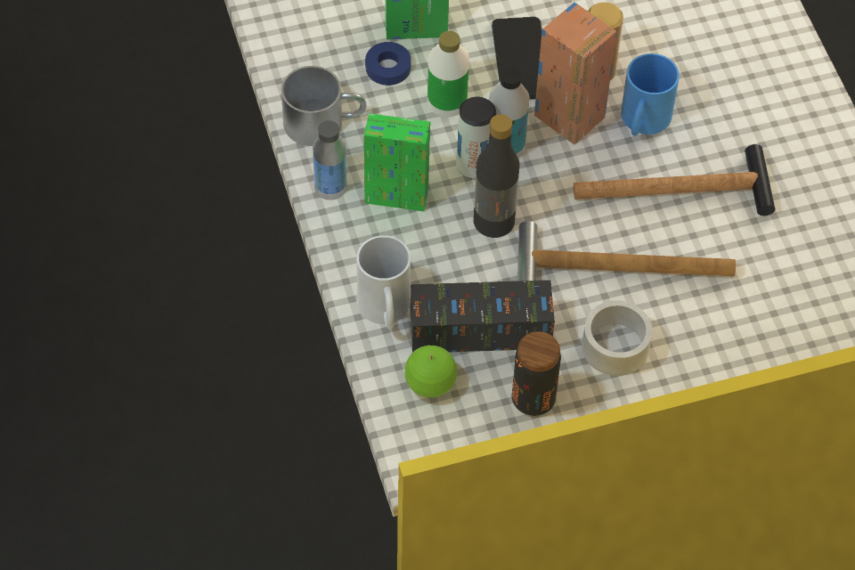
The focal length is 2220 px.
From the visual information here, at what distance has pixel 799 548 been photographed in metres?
3.270

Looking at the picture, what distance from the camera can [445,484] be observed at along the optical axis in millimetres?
2765

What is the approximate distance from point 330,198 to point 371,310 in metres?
0.219

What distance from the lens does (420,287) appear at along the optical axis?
10.002 feet

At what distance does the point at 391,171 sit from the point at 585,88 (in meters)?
0.306

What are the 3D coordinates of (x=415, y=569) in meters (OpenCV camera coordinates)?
(-0.016, 0.378, 2.943)

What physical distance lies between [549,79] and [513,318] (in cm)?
39.6

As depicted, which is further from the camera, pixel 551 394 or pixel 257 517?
pixel 257 517

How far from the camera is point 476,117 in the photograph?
3.134 meters

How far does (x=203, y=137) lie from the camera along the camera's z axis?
4.370 metres

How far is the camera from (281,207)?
4279mm

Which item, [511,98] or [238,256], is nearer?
[511,98]

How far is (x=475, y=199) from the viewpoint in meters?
3.147

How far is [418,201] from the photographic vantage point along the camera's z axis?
3.187m

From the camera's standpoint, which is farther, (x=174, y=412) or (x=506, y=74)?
(x=174, y=412)

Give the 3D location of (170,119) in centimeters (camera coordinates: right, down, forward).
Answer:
(-50.9, -32.7, 439.2)

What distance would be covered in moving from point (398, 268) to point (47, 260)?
4.259ft
